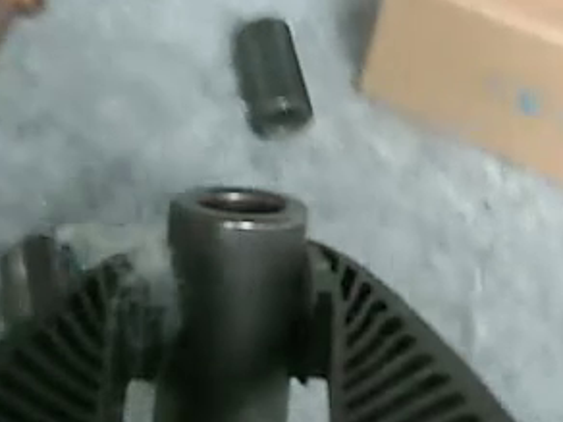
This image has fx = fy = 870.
How wide should I open the fingers to get around the loose sleeve located at (270, 76)? The real width of the loose sleeve located at (270, 76) is roughly 1.8 cm.
depth from camera for the dark sleeve located at (226, 378) The distance from the camera to the dark sleeve located at (226, 378) comes out to 11.5 cm.
What's the end-to-end length of the loose sleeve located at (270, 76)? In the real world, the longest dimension of the loose sleeve located at (270, 76) is about 3.6 cm.
